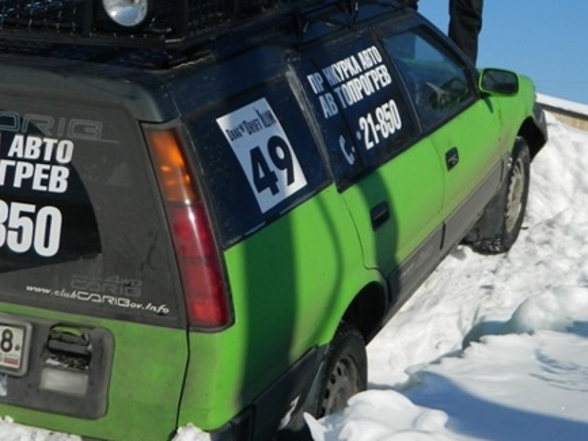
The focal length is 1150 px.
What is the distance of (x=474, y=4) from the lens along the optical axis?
7.97m

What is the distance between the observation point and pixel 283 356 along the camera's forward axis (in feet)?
12.3

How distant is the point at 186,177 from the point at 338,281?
905 millimetres

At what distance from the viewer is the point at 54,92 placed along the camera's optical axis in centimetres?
351

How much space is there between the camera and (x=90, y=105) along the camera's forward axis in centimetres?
348

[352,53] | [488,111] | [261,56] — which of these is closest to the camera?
[261,56]

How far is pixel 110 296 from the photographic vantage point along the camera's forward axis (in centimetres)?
342

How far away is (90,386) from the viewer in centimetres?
342

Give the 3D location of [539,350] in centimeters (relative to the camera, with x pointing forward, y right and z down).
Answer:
(495, 105, 56)

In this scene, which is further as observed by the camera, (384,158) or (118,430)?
(384,158)

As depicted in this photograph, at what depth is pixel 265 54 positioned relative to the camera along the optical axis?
13.6ft

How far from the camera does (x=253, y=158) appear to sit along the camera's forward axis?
3.76m

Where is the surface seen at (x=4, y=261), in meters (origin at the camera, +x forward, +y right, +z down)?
(3.52, -0.88, 0.12)

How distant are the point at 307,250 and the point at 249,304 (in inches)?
18.7

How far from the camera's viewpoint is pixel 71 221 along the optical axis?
347 cm

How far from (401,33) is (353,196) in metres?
1.43

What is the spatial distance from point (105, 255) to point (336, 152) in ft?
4.03

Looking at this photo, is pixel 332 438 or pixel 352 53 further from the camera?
pixel 352 53

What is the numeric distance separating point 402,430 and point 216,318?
73cm

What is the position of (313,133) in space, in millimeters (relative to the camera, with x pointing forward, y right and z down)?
(4230, 70, -319)

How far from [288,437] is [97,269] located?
902mm

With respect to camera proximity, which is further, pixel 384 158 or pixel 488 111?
pixel 488 111

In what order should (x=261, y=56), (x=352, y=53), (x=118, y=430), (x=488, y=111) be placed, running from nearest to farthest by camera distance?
(x=118, y=430)
(x=261, y=56)
(x=352, y=53)
(x=488, y=111)
